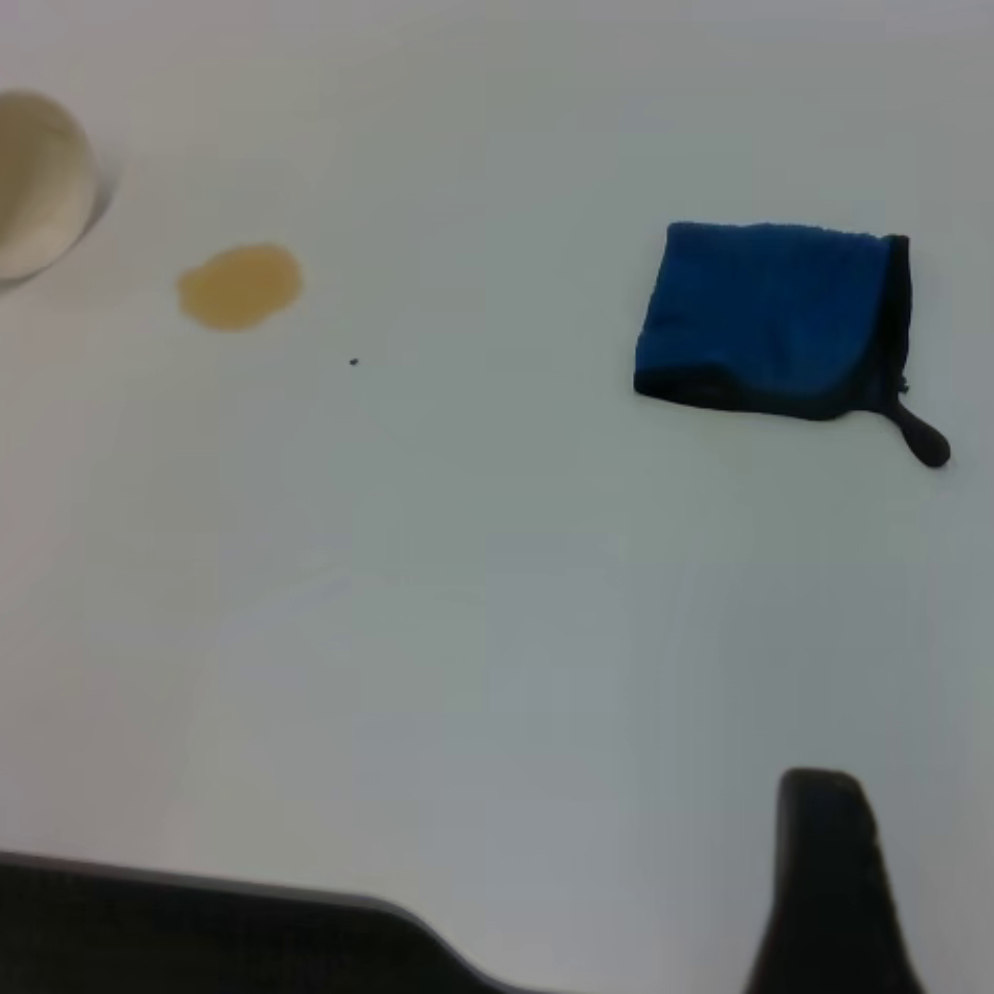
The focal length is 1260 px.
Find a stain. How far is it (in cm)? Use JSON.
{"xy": [240, 286], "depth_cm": 62.3}
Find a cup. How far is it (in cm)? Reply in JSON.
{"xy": [23, 157], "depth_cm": 63.4}
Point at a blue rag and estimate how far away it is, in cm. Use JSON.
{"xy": [782, 321], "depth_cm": 59.5}
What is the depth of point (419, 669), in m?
0.515
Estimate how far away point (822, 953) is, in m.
0.092
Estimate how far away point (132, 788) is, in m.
0.489
